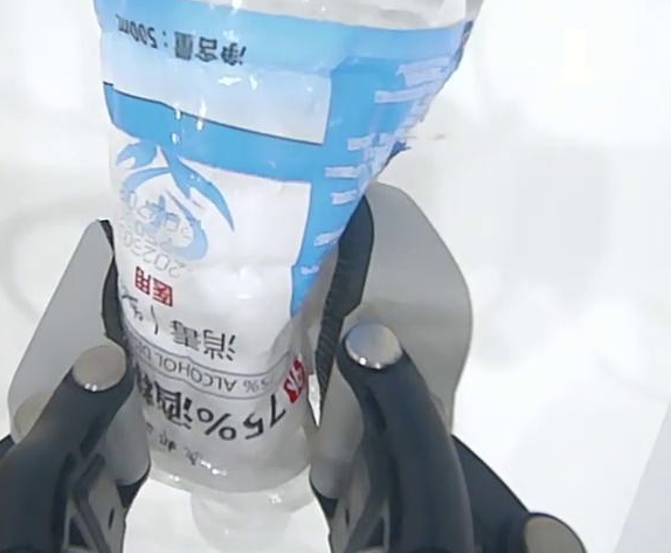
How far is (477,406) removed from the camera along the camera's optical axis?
0.695 feet

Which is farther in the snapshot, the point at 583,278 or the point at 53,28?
the point at 583,278

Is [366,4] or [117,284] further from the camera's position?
[117,284]

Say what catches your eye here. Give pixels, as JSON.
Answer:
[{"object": "clear plastic bottle", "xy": [291, 74]}]

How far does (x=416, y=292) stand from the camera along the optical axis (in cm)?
9.7

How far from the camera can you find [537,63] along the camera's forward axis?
148mm

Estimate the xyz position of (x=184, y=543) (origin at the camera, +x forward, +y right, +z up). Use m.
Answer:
(0.265, -0.068, -0.121)

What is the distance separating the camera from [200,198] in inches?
2.87

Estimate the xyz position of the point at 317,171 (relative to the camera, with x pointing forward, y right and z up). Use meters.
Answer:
(0.071, -0.002, 0.012)

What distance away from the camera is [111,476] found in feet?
0.27

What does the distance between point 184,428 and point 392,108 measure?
0.06m

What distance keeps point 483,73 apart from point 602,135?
3.7cm

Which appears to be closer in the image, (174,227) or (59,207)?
(174,227)

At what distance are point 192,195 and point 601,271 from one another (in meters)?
0.15

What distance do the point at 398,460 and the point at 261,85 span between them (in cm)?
4.8

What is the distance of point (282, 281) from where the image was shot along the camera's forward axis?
83mm

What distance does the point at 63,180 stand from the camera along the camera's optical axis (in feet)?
0.56

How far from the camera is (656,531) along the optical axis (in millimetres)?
1157
